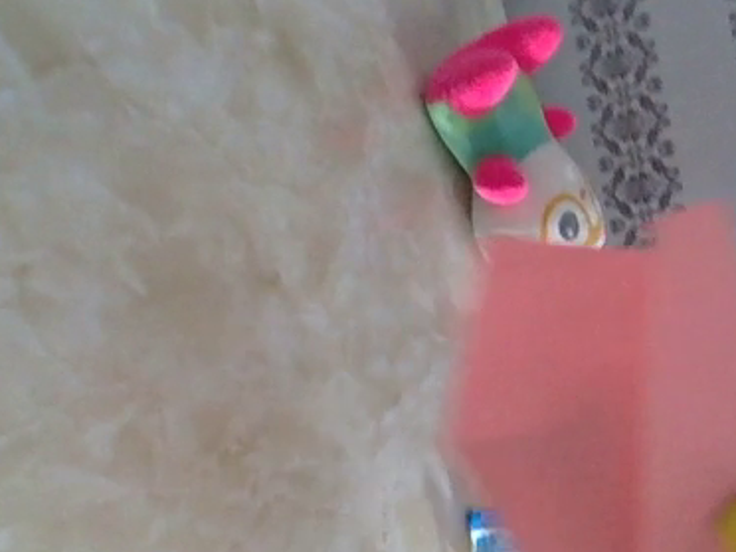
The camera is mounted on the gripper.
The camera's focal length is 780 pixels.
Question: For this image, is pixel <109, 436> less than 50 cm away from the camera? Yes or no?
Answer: yes

